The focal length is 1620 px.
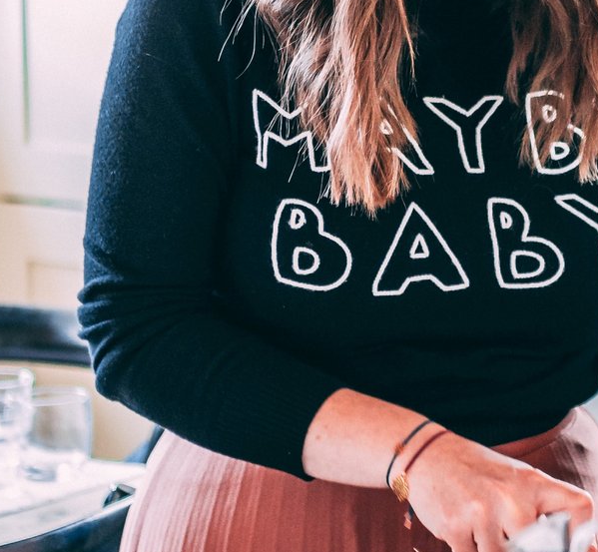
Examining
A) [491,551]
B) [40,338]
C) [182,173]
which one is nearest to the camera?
[491,551]

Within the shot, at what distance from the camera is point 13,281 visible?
122 inches

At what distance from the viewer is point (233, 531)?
50.7 inches

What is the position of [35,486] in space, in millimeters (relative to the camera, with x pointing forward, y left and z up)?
(1884, 300, -239)

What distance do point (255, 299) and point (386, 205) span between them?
0.13m

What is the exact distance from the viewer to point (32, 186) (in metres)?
3.03

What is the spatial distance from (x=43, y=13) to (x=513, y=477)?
2.06 meters

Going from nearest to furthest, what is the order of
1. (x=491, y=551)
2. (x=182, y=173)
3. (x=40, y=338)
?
1. (x=491, y=551)
2. (x=182, y=173)
3. (x=40, y=338)

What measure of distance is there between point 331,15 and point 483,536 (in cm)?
45

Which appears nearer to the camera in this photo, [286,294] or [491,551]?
[491,551]

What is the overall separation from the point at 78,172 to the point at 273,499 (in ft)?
5.69

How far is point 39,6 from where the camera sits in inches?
116

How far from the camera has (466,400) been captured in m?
1.30

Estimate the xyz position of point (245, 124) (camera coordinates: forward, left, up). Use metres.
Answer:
(1.28, 0.04, 0.12)

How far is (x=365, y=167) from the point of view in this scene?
1241 millimetres

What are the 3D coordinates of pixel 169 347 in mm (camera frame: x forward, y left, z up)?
(1246, 98, -54)

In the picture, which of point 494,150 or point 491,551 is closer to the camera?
point 491,551

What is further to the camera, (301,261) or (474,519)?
(301,261)

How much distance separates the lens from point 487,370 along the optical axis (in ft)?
4.25

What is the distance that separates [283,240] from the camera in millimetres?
1273

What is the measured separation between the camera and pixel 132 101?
4.11 feet

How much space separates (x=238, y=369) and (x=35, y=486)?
2.37ft

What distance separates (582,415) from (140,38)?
49 cm
